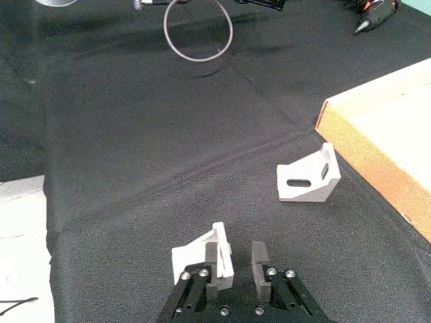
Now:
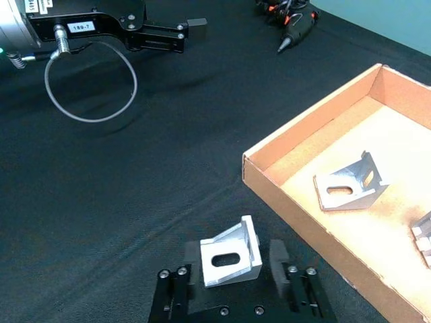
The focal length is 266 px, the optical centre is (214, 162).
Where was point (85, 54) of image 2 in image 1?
[177, 13]
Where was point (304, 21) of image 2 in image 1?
[385, 7]
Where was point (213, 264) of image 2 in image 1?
[287, 184]
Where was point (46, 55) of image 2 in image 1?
[163, 1]
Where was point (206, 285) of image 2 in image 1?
[280, 199]
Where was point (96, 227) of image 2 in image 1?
[188, 144]
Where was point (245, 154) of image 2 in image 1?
[327, 100]
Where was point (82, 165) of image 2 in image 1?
[176, 97]
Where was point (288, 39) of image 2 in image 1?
[367, 22]
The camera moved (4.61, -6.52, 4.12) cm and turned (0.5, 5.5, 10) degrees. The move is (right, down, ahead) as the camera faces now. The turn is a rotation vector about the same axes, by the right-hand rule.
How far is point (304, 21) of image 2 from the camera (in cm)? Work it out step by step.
Same point in image 1: (385, 7)
Lens distortion: small
Corrected for the turn = (385, 7) rotated by (-0.5, -5.5, -10) degrees = (323, -6)
Disparity in y = -6 − 21 = -27 px
Pixels from centre = -6 − 162 = -168 px
Depth = (focal length × move down − pixels from centre × move ahead) ÷ disparity = (266 × (-6.52) − (-168) × 4.12) ÷ (-27) = (-1734.32 − (-692.16)) ÷ (-27) = -1042.16 ÷ (-27) = 38.6 cm
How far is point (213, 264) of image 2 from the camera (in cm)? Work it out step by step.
Same point in image 1: (287, 184)
Lens distortion: small
Corrected for the turn = (287, 184) rotated by (-0.5, -5.5, -10) degrees = (263, 175)
Disparity in y = 175 − 264 = -89 px
Pixels from centre = 175 − 162 = 13 px
Depth = (focal length × move down − pixels from centre × move ahead) ÷ disparity = (266 × (-6.52) − 13 × 4.12) ÷ (-89) = (-1734.32 − 53.56) ÷ (-89) = -1787.88 ÷ (-89) = 20.1 cm
